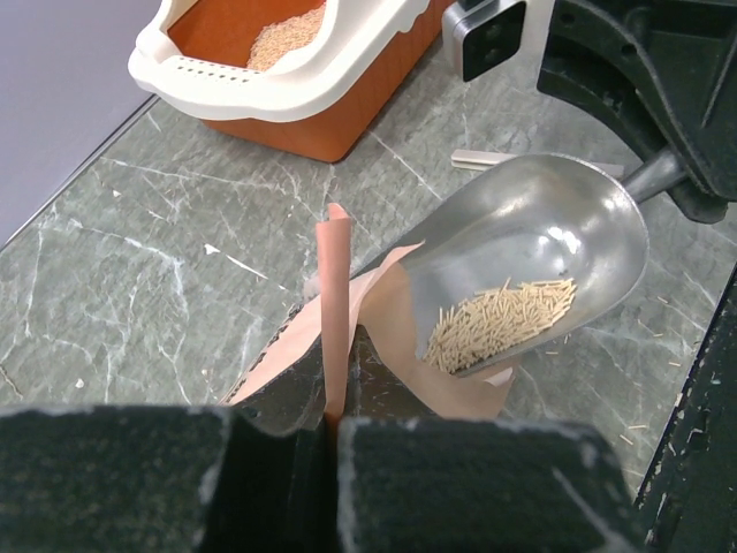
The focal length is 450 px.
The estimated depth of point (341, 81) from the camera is 0.38 m.
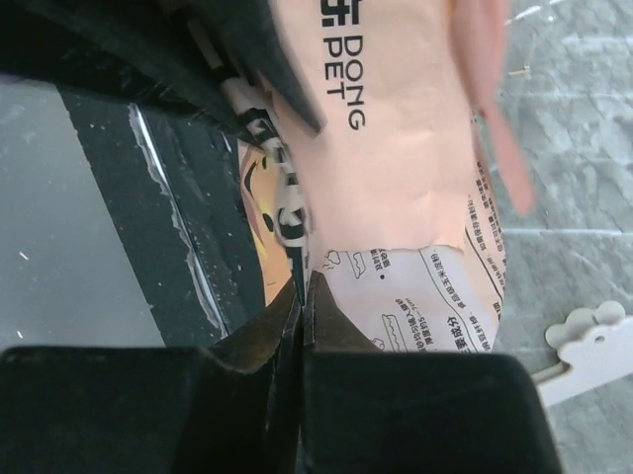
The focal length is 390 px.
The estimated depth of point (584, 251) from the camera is 0.23 m.
